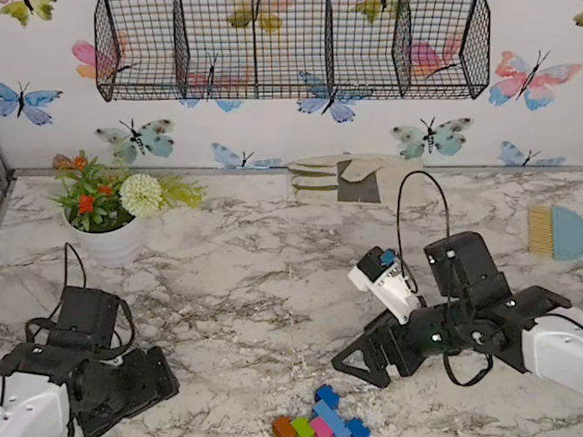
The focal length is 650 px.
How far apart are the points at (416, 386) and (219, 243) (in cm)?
40.9
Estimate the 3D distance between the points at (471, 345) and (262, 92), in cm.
50.2
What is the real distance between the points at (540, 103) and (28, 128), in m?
0.931
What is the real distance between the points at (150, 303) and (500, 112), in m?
0.704
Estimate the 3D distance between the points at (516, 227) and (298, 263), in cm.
39.7
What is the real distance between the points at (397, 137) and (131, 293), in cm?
56.4
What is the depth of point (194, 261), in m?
1.107
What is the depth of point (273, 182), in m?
1.228
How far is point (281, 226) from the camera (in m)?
1.153
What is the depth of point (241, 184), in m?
1.239
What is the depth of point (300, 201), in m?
1.192
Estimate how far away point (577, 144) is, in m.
1.223
